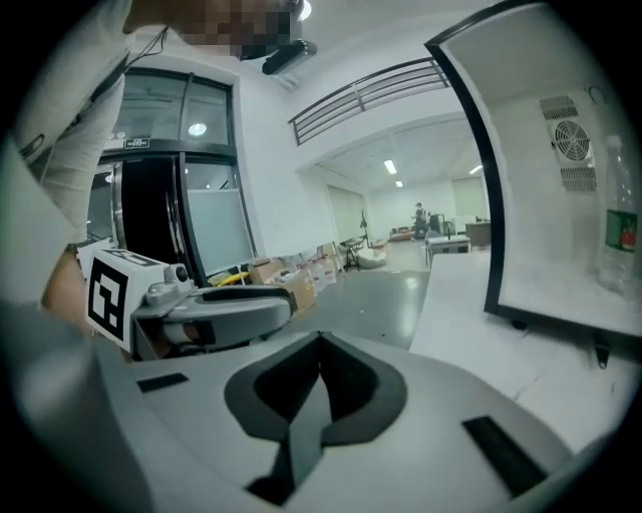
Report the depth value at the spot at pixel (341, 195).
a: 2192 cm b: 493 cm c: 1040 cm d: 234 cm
b: 493 cm
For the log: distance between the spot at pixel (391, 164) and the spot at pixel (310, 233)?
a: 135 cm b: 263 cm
b: 263 cm
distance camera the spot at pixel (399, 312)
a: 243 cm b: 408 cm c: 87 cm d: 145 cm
d: 145 cm
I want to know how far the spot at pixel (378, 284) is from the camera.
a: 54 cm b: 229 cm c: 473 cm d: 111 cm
b: 229 cm
